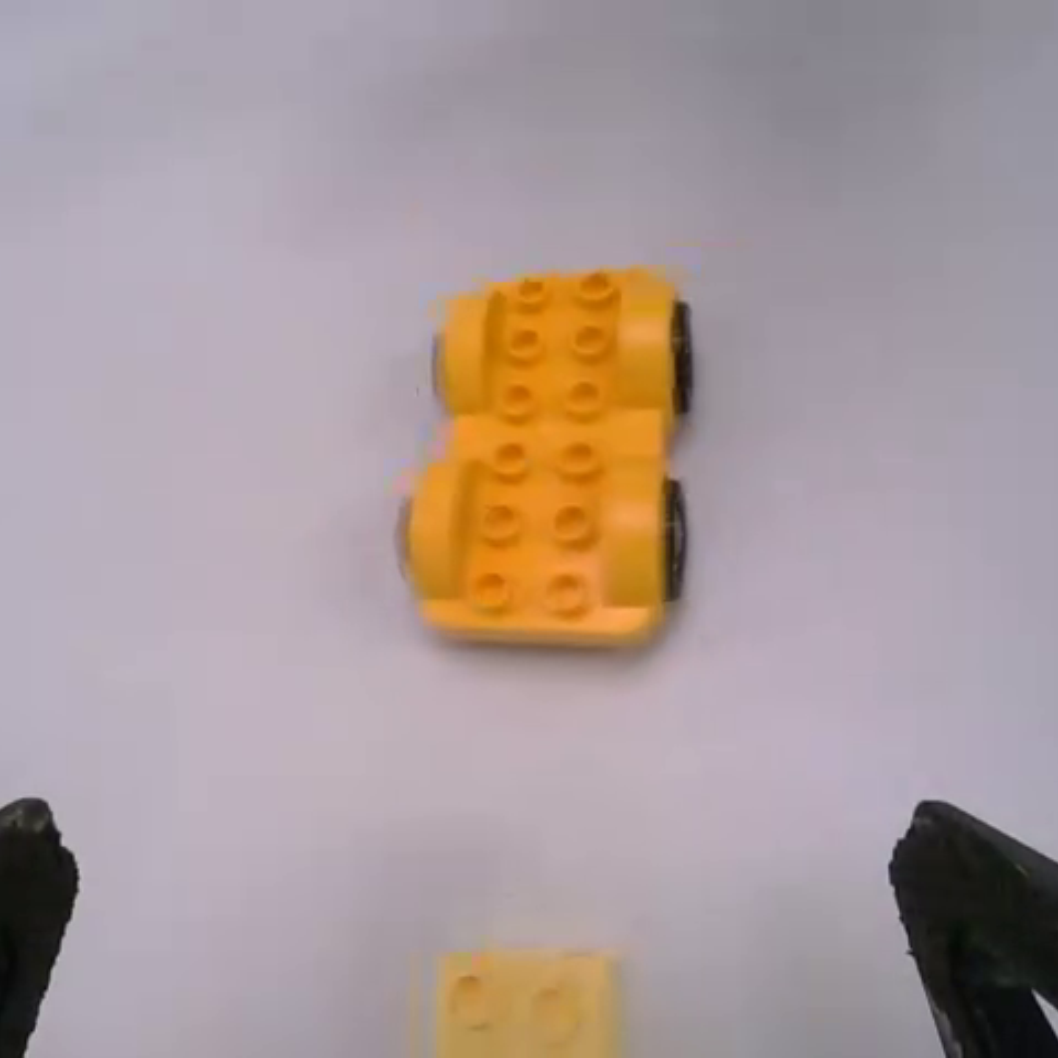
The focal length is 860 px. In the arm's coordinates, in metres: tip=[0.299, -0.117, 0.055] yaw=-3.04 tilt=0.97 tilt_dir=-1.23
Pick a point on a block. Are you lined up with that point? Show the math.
Block: pixel (525, 1008)
Where the gripper would land if it went straight down: (632, 906)
Gap right in the image ≈ -0.017 m
Gap up in the image ≈ -0.017 m
Image right, in the arm's axes = (cos(yaw), sin(yaw)) = (cos(-3.04), sin(-3.04)) = (-0.995, -0.101)
Image up, in the arm's axes = (-sin(yaw), cos(yaw)) = (0.101, -0.995)
Move = gap right × image right + gap up × image up = -0.017 × (-0.995, -0.101) + (-0.017) × (0.101, -0.995) = (0.015, 0.019) m
Target = tip + move = (0.299, -0.117) + (0.015, 0.019) = (0.314, -0.098) m
Distance to move = √(0.015² + 0.019²) = 0.024 m
Lined up (within 0.02 m)? 0.024 ≥ 0.02, so no
